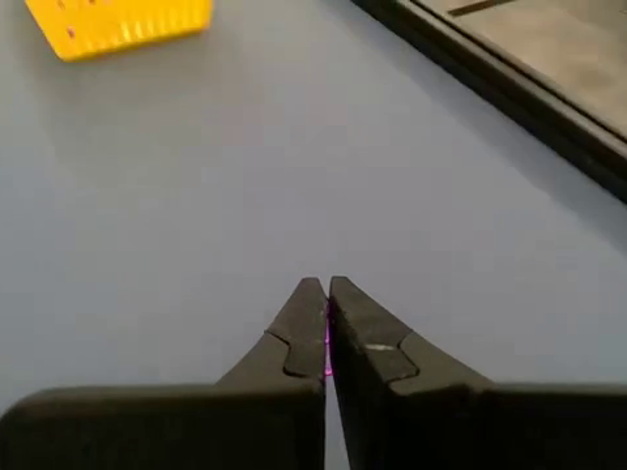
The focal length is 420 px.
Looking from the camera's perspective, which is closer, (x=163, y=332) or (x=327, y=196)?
(x=163, y=332)

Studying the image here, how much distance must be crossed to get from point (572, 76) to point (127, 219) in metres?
2.232

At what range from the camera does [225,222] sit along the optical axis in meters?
0.175

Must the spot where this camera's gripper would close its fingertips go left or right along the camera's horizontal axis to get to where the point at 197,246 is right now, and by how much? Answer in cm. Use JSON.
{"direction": "left", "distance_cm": 4.8}

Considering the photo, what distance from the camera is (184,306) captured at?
0.150m

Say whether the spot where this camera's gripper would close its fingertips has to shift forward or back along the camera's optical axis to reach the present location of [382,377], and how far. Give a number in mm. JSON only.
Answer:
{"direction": "back", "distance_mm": 46}

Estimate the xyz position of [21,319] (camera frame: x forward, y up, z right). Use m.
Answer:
(0.139, -0.029, -0.100)

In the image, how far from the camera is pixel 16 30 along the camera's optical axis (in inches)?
9.67

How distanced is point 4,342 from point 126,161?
0.299ft

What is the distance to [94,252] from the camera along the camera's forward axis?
158 millimetres

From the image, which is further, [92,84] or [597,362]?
[92,84]

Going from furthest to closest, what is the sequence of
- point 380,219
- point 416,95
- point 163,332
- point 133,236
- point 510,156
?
point 416,95 > point 510,156 > point 380,219 > point 133,236 > point 163,332

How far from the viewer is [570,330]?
163 mm

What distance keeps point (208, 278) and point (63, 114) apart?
4.90 inches

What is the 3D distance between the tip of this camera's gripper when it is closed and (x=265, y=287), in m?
0.053

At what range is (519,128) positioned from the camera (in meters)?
0.235

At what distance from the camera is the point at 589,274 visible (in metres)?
0.180

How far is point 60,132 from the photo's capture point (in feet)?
0.643

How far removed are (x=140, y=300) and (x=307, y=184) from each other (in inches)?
3.44

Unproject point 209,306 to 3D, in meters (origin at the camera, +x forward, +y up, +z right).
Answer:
(0.151, -0.025, -0.037)

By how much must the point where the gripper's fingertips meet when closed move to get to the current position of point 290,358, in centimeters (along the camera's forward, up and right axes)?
(-4.3, -0.1, -0.6)

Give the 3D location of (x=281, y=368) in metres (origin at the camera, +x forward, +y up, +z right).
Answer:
(0.064, -0.020, -0.005)

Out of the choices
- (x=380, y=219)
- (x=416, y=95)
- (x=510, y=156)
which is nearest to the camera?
(x=380, y=219)

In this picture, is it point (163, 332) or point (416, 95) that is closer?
point (163, 332)

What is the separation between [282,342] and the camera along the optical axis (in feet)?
0.237

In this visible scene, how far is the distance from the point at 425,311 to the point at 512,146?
115 mm

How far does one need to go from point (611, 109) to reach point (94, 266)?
2136 millimetres
